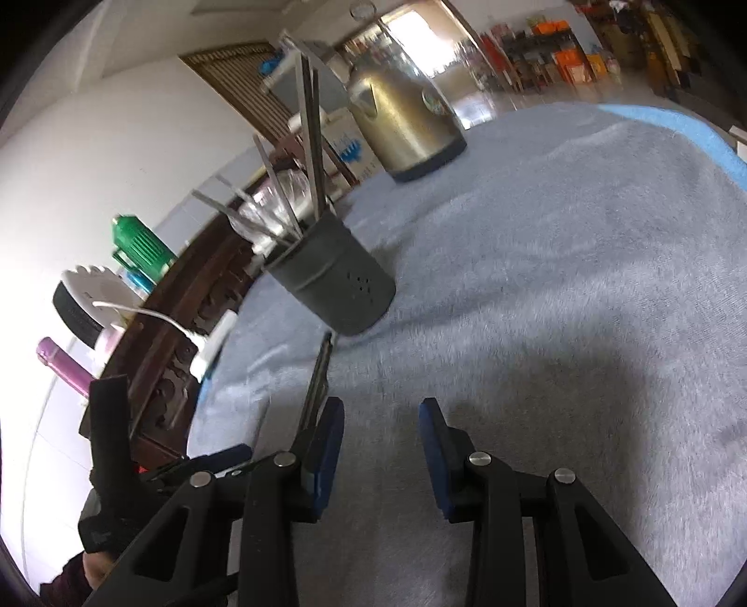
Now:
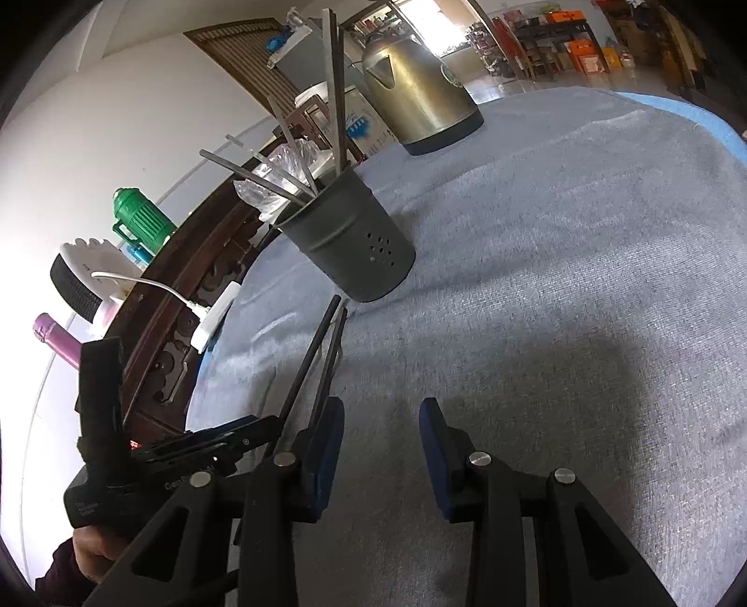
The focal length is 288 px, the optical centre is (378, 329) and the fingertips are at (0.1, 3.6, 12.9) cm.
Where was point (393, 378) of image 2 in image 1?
[372, 409]
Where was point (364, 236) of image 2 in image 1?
[344, 276]
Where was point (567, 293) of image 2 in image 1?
[533, 326]
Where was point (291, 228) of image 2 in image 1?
[276, 270]
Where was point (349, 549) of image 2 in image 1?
[346, 557]
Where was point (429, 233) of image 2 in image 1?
[410, 266]
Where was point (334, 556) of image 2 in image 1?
[331, 563]
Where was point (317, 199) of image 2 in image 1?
[299, 242]
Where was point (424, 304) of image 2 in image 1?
[400, 339]
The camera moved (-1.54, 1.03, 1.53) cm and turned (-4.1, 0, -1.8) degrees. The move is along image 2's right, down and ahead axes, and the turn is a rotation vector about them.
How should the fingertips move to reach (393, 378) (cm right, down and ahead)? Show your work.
In image 1: (372, 409)
Lens distortion: small
Without the rotation = (372, 409) rotated by (4.1, 0, 1.8) degrees = (370, 387)
Disparity in x = 370 - 393 = -23 px
Pixels from centre = 370 - 378 = -8 px
Depth = (focal length * move right - pixels from centre * move ahead) / disparity = (288 * (-1.54) - (-8) * 1.53) / (-23) = (-443.52 - (-12.24)) / (-23) = -431.28 / (-23) = 18.8 cm
Right of the camera = (x - centre x) * depth / focal length = (393 - 378) * 18.8 / 288 = 1.0 cm
Down from the camera = (y - centre y) * depth / focal length = (378 - 329) * 18.8 / 288 = 3.2 cm
Offset = (right, down, depth) - fingertips = (1.0, 3.2, 18.8) - (0.1, 3.6, 12.9) = (0.9, -0.4, 5.9) cm
If I closed now, would that point be between the fingertips? no
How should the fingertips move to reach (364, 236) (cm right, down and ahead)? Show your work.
In image 1: (344, 276)
Lens distortion: small
Without the rotation = (344, 276) rotated by (4.1, 0, 1.8) degrees = (345, 253)
Disparity in x = 345 - 364 = -19 px
Pixels from centre = 345 - 378 = -33 px
Depth = (focal length * move right - pixels from centre * move ahead) / disparity = (288 * (-1.54) - (-33) * 1.53) / (-19) = (-443.52 - (-50.49)) / (-19) = -393.03 / (-19) = 20.7 cm
Right of the camera: about -1.0 cm
Down from the camera: about -7.0 cm
Offset = (right, down, depth) - fingertips = (-1.0, -7.0, 20.7) - (0.1, 3.6, 12.9) = (-1.1, -10.6, 7.8) cm
If I closed now, would that point be between the fingertips? no
